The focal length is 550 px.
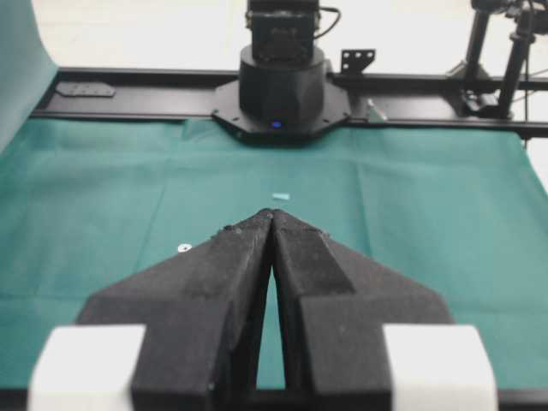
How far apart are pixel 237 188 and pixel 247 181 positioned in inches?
0.76

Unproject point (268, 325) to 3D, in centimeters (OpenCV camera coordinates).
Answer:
(0.4, 10.7, 47.0)

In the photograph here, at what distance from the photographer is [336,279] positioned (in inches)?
2.72

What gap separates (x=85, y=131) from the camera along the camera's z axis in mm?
737

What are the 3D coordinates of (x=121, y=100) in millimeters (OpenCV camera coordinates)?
(-216, -154, 822)

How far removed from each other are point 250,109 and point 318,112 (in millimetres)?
95

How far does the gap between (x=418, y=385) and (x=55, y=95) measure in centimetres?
85.6

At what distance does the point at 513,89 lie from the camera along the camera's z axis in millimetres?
812

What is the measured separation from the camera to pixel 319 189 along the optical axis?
25.36 inches

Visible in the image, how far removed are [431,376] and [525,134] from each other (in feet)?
2.707

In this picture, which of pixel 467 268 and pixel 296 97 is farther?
pixel 296 97

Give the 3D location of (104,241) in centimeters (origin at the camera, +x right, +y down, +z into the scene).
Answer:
(-16.4, 4.1, 56.2)

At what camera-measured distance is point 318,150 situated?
0.716 m

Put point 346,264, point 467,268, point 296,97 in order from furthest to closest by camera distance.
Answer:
point 296,97
point 467,268
point 346,264

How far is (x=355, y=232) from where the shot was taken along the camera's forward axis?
579mm

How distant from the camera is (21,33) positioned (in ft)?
2.352

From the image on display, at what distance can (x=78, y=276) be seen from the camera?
20.48 inches

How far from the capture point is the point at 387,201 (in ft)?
2.061

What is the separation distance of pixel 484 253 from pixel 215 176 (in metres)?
0.316

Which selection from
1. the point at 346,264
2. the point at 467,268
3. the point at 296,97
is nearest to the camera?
the point at 346,264

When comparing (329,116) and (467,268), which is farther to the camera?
(329,116)

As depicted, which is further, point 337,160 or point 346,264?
point 337,160

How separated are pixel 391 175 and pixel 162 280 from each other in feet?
2.062
